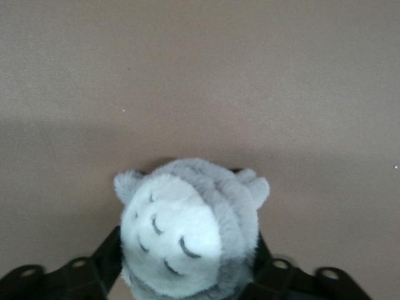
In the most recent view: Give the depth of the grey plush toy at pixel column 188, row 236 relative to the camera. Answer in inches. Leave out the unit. 4.4
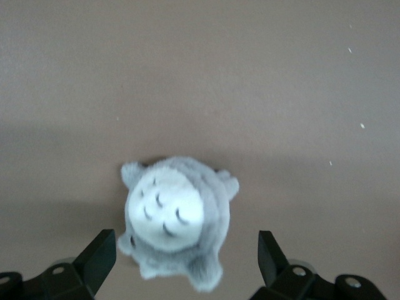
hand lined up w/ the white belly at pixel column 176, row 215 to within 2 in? Yes
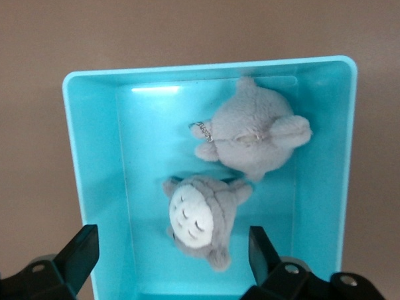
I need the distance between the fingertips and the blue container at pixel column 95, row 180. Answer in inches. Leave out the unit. 5.3
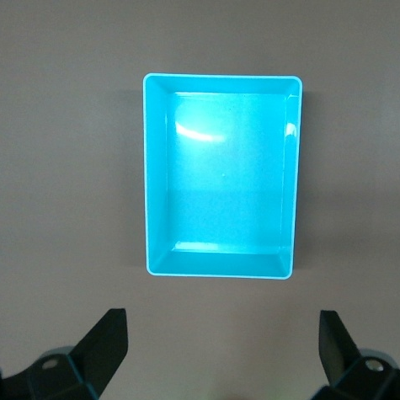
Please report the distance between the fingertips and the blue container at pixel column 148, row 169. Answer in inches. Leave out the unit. 16.1
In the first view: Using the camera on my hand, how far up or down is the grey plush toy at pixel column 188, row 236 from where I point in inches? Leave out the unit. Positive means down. -1.1
